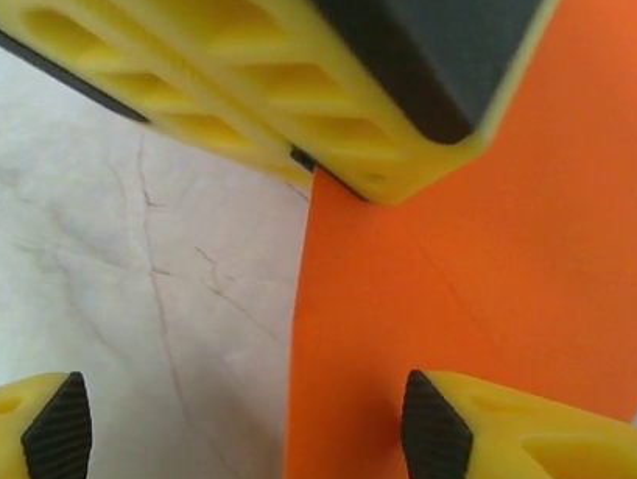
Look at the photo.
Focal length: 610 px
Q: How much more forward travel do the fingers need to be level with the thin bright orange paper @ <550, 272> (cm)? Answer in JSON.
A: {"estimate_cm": 4.0}
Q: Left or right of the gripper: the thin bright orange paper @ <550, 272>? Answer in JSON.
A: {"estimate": "right"}
